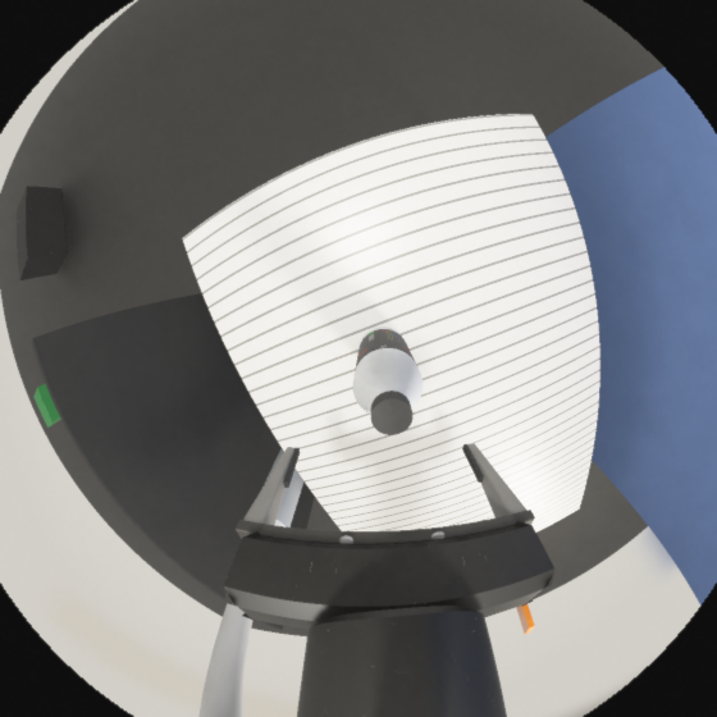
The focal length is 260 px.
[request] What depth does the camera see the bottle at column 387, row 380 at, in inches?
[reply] 7.9 in
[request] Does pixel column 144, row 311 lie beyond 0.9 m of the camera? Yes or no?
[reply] no
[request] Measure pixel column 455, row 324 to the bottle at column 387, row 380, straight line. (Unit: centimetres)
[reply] 17.5 cm
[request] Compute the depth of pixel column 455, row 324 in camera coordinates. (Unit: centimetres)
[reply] 32.6 cm
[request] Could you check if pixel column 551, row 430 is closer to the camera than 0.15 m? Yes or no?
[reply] no
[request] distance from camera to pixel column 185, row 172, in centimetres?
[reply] 78.3 cm
